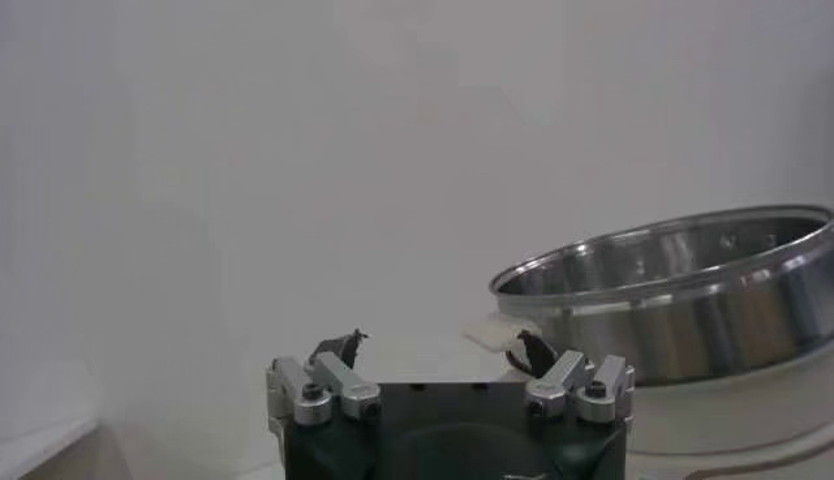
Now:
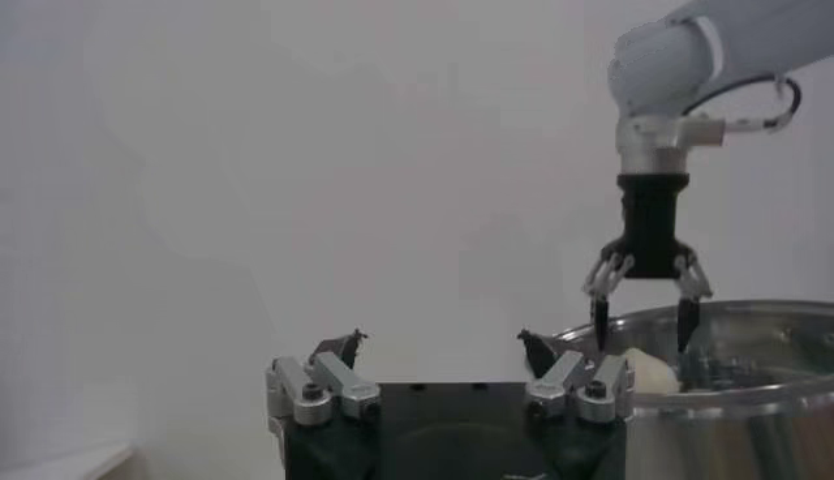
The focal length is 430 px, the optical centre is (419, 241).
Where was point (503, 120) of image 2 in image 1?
[456, 60]
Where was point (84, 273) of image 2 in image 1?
[20, 243]
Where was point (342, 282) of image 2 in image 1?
[302, 235]
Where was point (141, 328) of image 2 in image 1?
[92, 296]
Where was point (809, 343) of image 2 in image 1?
[750, 249]
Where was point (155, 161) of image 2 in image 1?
[88, 117]
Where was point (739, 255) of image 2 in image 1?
[688, 184]
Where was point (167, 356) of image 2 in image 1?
[124, 324]
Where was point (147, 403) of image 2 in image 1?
[108, 374]
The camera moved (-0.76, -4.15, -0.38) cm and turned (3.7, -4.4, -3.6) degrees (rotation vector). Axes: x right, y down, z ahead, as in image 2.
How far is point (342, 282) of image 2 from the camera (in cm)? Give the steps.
Match in image 1: (302, 235)
Lens distortion: small
Without the rotation = (302, 235) rotated by (-3.7, 4.4, 3.6) degrees = (336, 256)
Shift in y = 256 - 282 = -26 px
Pixels from centre = 256 - 241 = 15 px
Depth = (focal length · move down - pixels from centre · move ahead) / shift = (430 · (-4.15) - 15 · (-0.38)) / (-26) = (-1784.5 - (-5.7)) / (-26) = -1778.8 / (-26) = 68.4 cm
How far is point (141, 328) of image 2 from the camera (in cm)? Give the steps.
Match in image 1: (92, 296)
Lens distortion: small
Without the rotation = (92, 296) rotated by (-3.7, 4.4, 3.6) degrees = (135, 302)
Shift in y = 302 - 328 = -26 px
Pixels from centre = 302 - 241 = 61 px
Depth = (focal length · move down - pixels from centre · move ahead) / shift = (430 · (-4.15) - 61 · (-0.38)) / (-26) = (-1784.5 - (-23.18)) / (-26) = -1761.32 / (-26) = 67.7 cm
